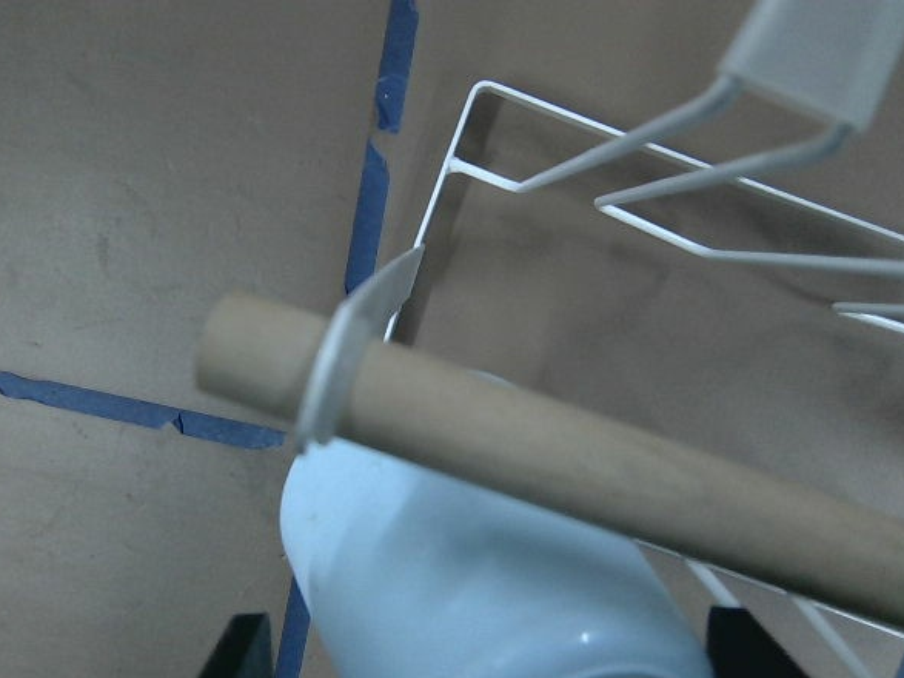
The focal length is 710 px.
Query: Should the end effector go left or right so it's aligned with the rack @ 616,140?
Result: right
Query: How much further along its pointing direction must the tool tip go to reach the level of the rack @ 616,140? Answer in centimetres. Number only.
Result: 9
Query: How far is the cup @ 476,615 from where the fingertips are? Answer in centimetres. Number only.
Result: 5
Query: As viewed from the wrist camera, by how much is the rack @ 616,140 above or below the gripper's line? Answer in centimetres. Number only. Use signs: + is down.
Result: -13
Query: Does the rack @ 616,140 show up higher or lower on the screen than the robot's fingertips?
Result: higher
